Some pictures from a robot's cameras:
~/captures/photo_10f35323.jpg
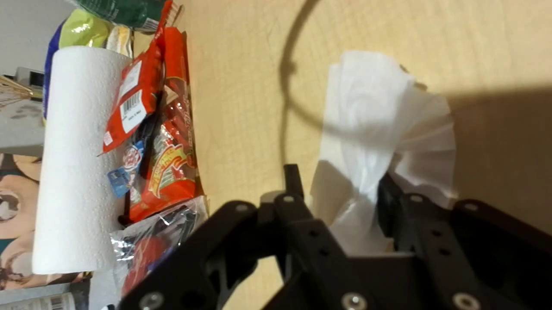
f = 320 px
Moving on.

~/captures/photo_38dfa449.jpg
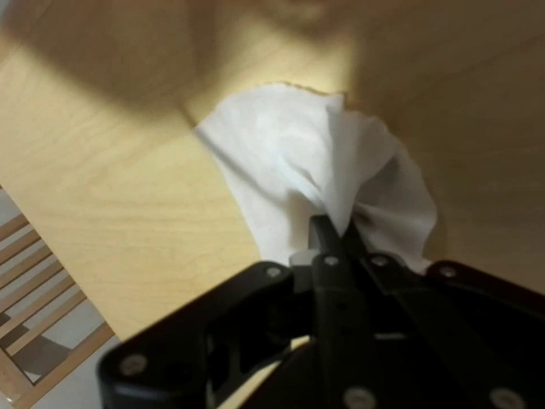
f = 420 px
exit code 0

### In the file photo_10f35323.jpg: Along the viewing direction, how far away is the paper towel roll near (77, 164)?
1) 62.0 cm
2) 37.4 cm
2)

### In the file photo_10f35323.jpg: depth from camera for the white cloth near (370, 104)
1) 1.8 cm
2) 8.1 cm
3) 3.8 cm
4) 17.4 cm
4)

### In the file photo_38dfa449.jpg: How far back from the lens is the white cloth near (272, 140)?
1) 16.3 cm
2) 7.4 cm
1)

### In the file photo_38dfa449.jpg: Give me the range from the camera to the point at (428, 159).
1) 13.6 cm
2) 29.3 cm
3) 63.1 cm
1)

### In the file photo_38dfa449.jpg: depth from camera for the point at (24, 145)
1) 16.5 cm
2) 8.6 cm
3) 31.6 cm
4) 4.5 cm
3)

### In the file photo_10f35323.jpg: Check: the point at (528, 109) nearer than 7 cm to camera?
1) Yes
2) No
2)

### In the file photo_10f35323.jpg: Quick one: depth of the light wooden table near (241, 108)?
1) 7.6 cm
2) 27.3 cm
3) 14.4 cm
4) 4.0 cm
2)

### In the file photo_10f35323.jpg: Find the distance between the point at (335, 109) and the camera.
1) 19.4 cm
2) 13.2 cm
1)

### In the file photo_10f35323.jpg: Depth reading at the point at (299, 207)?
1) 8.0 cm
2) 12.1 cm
2)

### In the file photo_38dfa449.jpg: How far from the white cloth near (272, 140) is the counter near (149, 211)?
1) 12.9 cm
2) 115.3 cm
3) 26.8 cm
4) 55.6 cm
1)

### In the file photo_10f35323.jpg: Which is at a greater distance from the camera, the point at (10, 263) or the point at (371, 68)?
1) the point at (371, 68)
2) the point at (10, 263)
2)

